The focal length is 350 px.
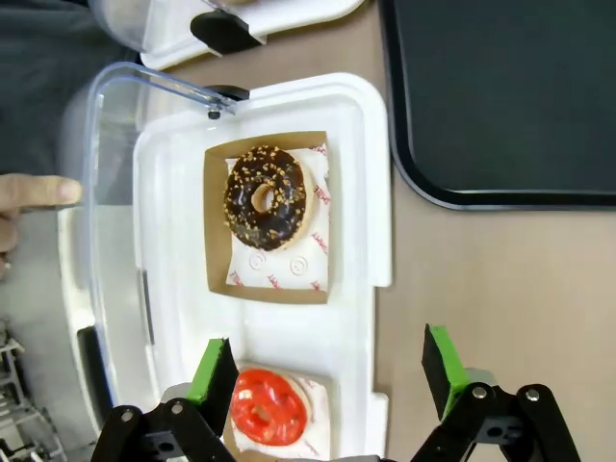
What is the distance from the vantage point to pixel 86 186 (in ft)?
0.624

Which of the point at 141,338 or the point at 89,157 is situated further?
the point at 141,338

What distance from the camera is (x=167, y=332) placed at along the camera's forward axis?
0.414 metres

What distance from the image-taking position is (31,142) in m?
0.365

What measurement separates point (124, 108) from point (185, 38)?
12.4 centimetres

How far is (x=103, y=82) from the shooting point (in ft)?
0.614

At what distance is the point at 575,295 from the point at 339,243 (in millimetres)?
214

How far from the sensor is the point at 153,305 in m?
0.406

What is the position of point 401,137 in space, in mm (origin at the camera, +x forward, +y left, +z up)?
(277, -78, 83)

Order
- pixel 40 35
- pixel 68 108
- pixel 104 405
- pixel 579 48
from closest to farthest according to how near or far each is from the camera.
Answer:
1. pixel 104 405
2. pixel 579 48
3. pixel 40 35
4. pixel 68 108

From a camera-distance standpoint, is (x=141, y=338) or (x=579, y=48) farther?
(x=141, y=338)

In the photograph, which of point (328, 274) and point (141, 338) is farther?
point (141, 338)

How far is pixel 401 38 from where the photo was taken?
0.271 m

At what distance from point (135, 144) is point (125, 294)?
188mm

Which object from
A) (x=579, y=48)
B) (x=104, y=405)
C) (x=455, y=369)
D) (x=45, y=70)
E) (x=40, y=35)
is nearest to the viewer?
(x=455, y=369)

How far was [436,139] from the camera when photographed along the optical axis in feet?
0.880

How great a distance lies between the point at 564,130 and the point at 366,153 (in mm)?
173

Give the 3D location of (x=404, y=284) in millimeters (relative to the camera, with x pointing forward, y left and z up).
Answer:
(289, -83, -41)

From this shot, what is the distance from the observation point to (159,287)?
1.346ft

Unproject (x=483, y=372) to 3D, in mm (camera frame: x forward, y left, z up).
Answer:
(102, -59, -46)

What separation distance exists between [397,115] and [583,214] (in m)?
0.180

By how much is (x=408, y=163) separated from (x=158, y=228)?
0.305m

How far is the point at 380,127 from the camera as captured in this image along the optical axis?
0.267m
